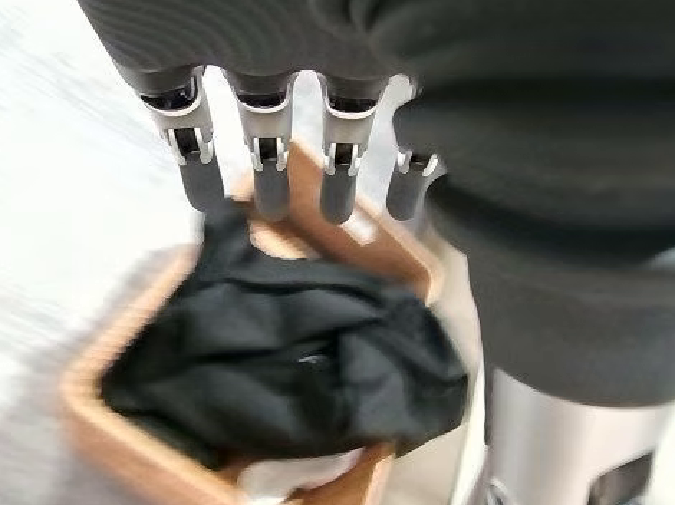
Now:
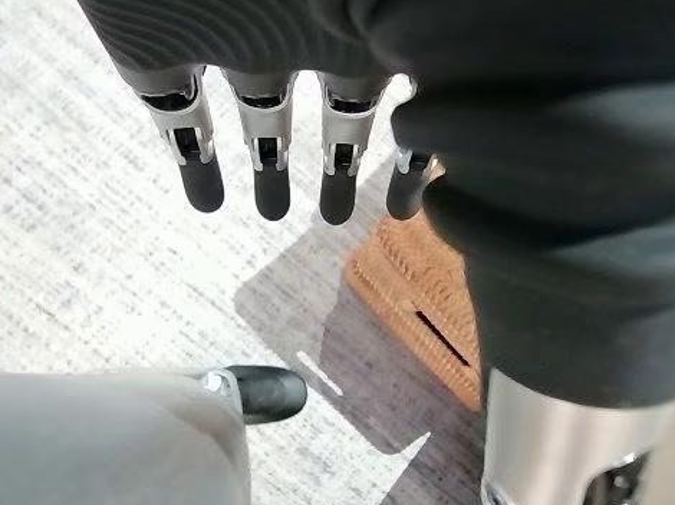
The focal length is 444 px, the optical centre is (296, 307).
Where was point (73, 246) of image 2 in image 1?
out of view
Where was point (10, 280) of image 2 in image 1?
out of view
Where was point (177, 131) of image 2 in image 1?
on the gripper
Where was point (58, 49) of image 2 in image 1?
out of view
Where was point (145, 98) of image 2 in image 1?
on the gripper
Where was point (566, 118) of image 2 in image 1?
on the gripper
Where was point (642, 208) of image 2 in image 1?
on the gripper
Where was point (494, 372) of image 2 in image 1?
on the gripper
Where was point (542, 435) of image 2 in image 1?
on the gripper
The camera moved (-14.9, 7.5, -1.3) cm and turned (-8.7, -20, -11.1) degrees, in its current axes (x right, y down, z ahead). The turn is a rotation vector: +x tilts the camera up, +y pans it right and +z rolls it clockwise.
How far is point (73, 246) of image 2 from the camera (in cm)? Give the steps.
Match in image 1: out of view, so can't triangulate
Depth ~ 51.0 cm
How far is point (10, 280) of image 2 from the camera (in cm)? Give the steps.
Match in image 1: out of view, so can't triangulate
Depth ~ 49.1 cm
